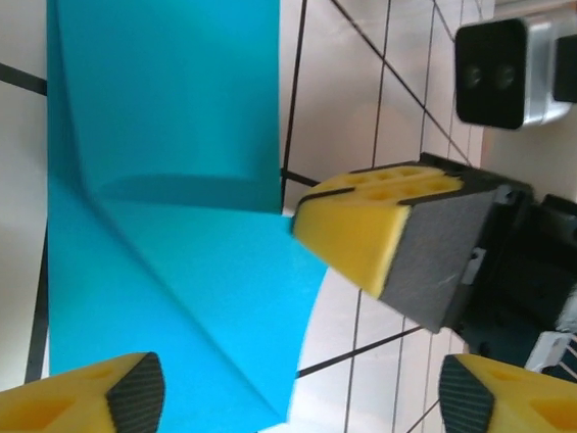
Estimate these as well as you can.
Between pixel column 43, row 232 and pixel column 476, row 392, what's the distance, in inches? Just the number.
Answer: 4.2
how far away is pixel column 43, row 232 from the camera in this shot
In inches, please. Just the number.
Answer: 4.1
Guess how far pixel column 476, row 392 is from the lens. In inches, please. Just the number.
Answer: 2.9
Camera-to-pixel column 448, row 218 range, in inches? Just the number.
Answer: 5.4
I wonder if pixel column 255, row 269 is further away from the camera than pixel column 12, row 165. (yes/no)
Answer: Yes.
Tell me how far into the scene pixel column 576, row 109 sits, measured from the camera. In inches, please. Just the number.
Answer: 5.9
